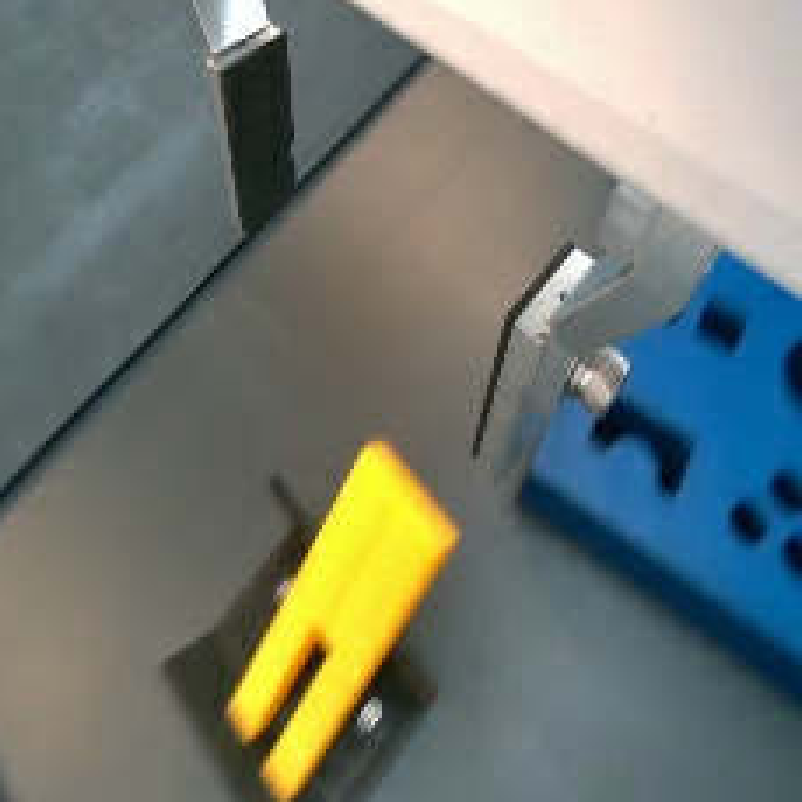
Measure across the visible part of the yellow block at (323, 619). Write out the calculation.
Actual size ≈ 5.8 cm
Endpoints: (287, 600), (386, 652)
Size in the image = √((386 - 287)² + (652 - 600)²) = 112 px
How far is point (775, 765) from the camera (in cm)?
29.7
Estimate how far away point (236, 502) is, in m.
0.38
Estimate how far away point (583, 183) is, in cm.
42.5
